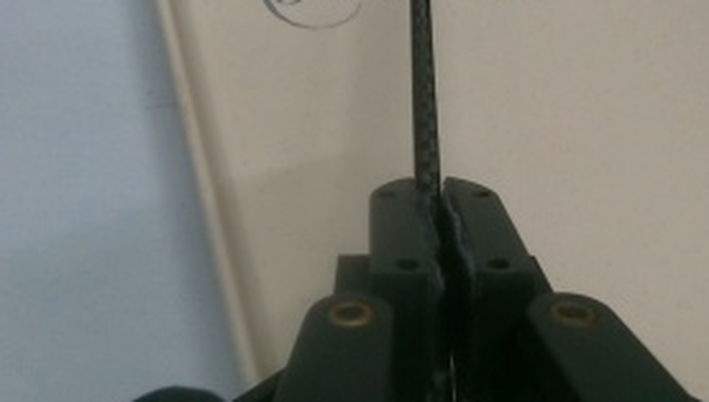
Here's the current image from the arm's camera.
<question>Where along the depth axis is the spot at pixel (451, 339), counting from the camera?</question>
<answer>Close to 3.3 in.</answer>
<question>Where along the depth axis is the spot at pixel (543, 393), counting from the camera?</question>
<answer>Close to 2.6 in.</answer>
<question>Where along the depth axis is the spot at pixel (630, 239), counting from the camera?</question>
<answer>Close to 6.2 in.</answer>
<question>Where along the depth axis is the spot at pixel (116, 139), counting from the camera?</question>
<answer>Close to 5.2 in.</answer>
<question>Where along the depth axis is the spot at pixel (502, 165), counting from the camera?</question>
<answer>Close to 6.2 in.</answer>
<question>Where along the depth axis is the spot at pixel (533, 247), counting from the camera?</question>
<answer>Close to 5.8 in.</answer>
